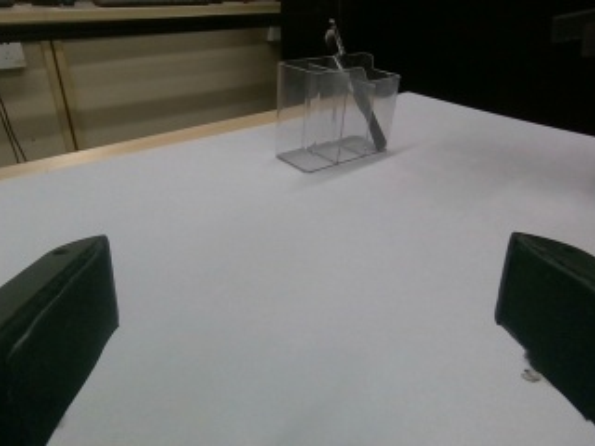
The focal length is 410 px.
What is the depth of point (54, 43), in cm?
129.5
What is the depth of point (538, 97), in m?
0.902
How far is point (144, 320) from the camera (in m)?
0.237
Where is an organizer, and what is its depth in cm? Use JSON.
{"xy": [335, 93], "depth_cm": 38.5}
